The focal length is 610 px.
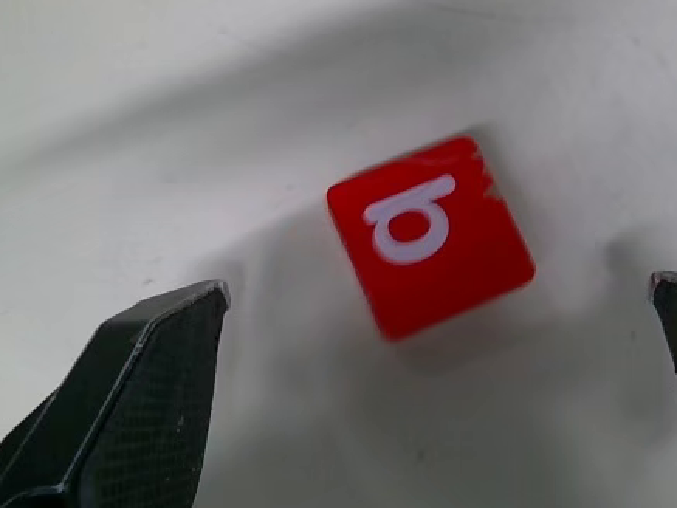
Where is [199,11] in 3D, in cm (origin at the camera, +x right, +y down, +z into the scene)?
(-2.9, -5.1, 13.2)

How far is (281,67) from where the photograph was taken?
0.426ft

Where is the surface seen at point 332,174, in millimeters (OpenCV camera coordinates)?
(-1, -16, 124)

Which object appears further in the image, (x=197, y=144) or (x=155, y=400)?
(x=197, y=144)

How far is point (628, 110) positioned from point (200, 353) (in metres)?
0.10

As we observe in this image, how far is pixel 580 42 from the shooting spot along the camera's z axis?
0.13 metres

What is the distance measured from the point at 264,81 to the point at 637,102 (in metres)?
0.08

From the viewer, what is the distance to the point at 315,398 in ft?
0.37

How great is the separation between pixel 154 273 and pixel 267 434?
0.123 feet

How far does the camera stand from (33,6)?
13.1cm

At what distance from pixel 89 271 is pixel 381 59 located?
2.87 inches

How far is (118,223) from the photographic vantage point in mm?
123

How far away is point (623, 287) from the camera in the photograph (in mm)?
118

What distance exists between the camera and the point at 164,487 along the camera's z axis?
0.07 m

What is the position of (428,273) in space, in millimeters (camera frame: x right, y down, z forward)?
(16, 4, 110)

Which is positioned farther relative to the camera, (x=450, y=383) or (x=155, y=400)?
(x=450, y=383)

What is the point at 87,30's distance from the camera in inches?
5.14

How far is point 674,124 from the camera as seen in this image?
5.02 inches

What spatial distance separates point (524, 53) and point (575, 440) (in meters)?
0.08

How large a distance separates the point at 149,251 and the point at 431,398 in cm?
6.1
